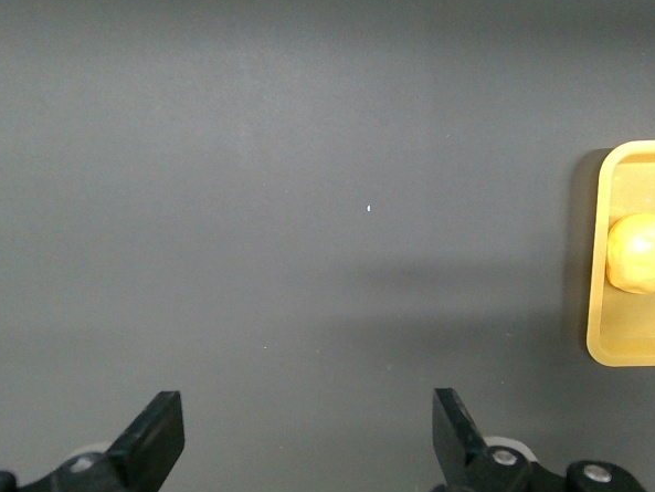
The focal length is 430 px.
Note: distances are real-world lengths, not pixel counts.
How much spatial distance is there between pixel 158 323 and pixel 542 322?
0.487 m

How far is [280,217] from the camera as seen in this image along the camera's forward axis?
0.520 meters

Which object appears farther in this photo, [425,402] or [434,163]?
[425,402]

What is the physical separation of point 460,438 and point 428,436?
0.496 m

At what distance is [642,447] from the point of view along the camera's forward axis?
1.793 feet

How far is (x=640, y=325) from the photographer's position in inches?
20.27

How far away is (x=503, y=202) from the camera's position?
0.503 metres

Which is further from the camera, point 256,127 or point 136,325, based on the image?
point 136,325

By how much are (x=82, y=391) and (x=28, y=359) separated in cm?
8.2

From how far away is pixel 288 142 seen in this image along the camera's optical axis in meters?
0.504

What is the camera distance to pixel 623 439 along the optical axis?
1.791 feet

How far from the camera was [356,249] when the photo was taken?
522mm

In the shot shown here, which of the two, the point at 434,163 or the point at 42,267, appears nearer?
the point at 434,163

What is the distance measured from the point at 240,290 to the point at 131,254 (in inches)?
5.59

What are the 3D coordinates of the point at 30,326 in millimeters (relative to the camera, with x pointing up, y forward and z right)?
(-105, 560, -388)

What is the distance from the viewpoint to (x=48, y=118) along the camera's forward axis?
0.514 m

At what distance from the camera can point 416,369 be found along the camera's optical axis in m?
0.544

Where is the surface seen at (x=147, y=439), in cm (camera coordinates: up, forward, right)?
(-5.6, 12.3, -5.2)

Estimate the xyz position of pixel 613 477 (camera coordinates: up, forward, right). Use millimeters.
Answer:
(-52, 92, 64)

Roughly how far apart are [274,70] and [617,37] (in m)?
0.383

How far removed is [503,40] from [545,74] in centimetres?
6.1
